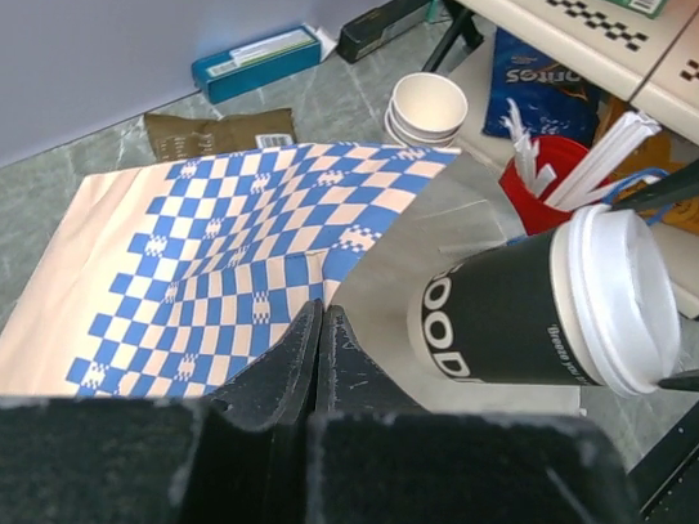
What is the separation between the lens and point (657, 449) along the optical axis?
21.88 inches

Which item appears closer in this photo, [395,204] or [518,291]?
[395,204]

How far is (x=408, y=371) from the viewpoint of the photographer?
0.288 meters

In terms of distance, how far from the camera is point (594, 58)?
503 millimetres

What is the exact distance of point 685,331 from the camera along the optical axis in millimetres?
631

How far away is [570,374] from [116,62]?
2.049ft

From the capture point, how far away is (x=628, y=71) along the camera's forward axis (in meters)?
0.496

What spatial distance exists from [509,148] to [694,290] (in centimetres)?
29.5

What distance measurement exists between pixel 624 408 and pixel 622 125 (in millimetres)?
314

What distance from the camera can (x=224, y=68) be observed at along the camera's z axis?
689 millimetres

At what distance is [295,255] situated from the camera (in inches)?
7.03

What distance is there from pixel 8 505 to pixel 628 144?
1.899 feet

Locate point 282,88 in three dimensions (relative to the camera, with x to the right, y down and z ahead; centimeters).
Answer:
(-9.9, -25.7, 73.9)

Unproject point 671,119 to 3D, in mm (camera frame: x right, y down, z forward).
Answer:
(316, -140, 490)

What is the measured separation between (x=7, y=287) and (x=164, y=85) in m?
0.328

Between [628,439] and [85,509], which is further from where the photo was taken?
[628,439]

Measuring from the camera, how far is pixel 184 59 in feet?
2.216

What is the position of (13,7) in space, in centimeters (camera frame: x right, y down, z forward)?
(-33.7, -25.6, 49.3)

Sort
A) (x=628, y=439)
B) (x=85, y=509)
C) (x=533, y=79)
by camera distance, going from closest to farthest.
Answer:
(x=85, y=509)
(x=628, y=439)
(x=533, y=79)

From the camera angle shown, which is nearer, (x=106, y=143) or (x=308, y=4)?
(x=106, y=143)

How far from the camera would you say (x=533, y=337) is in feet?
0.732

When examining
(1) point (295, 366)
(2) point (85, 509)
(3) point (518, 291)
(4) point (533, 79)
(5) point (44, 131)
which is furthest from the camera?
(4) point (533, 79)

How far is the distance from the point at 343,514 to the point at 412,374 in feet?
0.870
